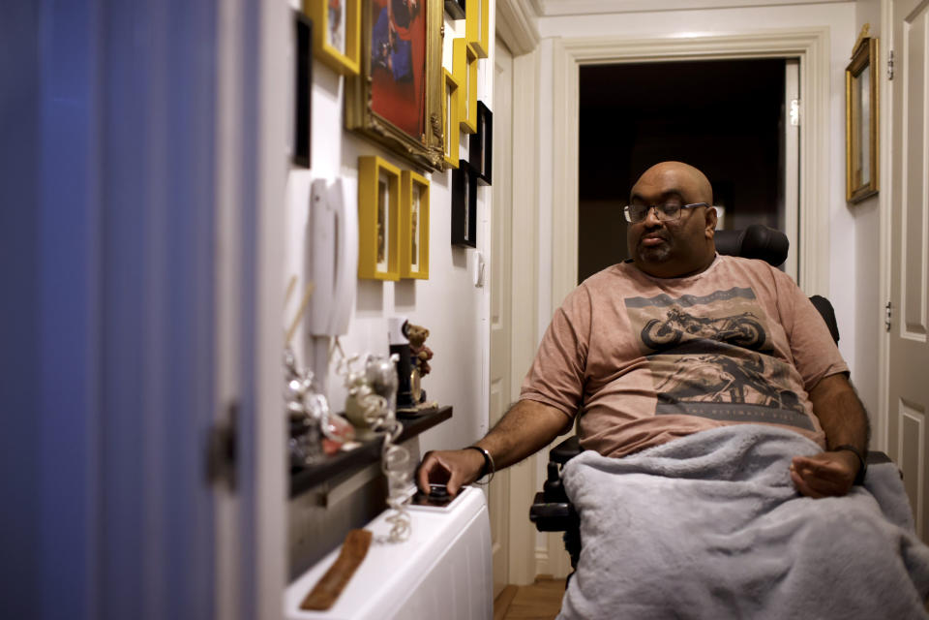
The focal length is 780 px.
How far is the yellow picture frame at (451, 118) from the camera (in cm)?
171.1
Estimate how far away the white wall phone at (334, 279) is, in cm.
102.4
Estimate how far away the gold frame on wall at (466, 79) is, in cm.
183.0
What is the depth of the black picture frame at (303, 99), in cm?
96.9
